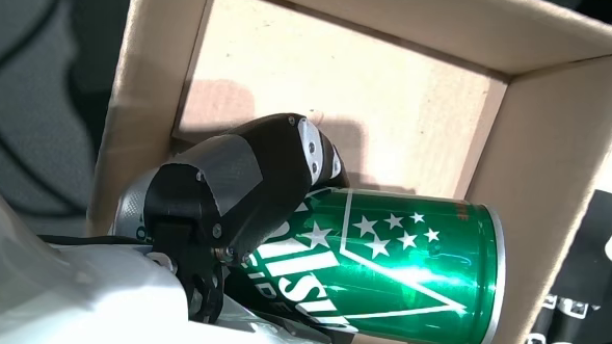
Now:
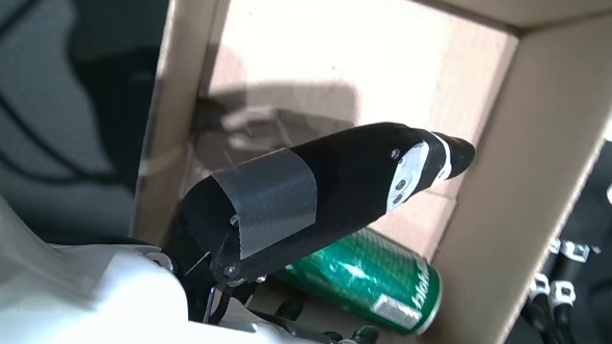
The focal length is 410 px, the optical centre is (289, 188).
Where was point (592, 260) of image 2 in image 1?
[591, 316]
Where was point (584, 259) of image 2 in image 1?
[583, 316]
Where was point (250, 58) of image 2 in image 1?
[230, 99]
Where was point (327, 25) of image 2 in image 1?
[309, 67]
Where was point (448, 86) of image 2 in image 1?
[434, 131]
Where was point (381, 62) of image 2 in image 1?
[365, 106]
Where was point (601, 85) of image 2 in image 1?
[590, 135]
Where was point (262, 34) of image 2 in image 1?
[242, 75]
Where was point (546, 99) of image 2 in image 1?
[534, 147]
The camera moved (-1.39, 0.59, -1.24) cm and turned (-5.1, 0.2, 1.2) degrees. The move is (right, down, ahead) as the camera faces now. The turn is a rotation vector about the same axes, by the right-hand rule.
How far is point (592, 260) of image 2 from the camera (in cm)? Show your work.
Same point in image 1: (591, 316)
Lens distortion: small
Corrected for the turn = (591, 316) rotated by (5.1, -0.2, -1.2) degrees = (584, 271)
Parallax in y = 271 − 260 = 11 px
Pixels from centre = 271 − 188 = 83 px
Depth = (focal length × move down − pixels from centre × move ahead) / parallax = (410 × 0.59 − 83 × (-1.24)) / 11 = (241.9 − (-102.92)) / 11 = 344.82 / 11 = 31.3 cm
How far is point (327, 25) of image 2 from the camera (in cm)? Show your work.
Same point in image 1: (309, 67)
Lens distortion: small
Corrected for the turn = (309, 67) rotated by (5.1, -0.2, -1.2) degrees = (305, 26)
Parallax in x = 305 − 327 = -22 px
Pixels from centre = 305 − 289 = 16 px
Depth = (focal length × move right − pixels from centre × move ahead) / parallax = (410 × (-1.39) − 16 × (-1.24)) / (-22) = (-569.9 − (-19.84)) / (-22) = -550.06 / (-22) = 25.0 cm
